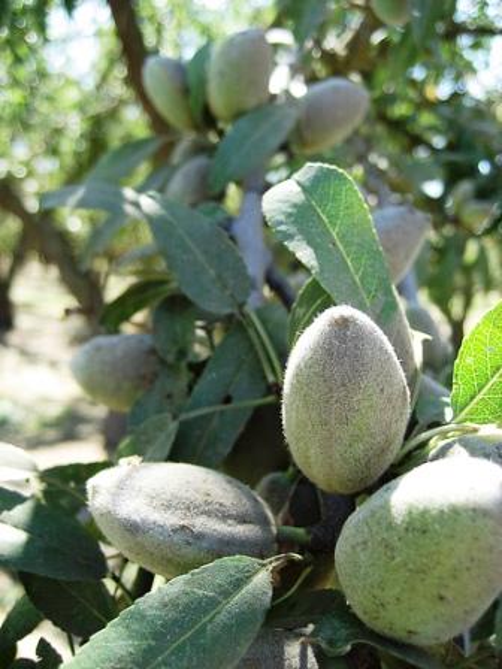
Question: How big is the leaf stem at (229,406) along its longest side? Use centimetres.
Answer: 2.3

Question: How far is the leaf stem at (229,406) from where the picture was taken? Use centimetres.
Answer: 31.6

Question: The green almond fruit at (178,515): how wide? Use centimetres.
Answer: 2.1

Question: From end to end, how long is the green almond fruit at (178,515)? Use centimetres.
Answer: 3.6

